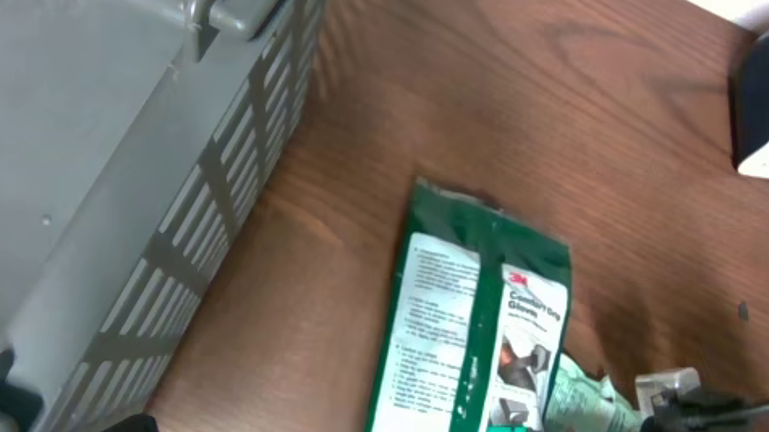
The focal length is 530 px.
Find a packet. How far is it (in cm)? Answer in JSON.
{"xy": [483, 272], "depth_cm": 37.5}
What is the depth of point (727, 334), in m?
0.430
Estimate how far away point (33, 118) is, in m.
0.372
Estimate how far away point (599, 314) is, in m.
0.415
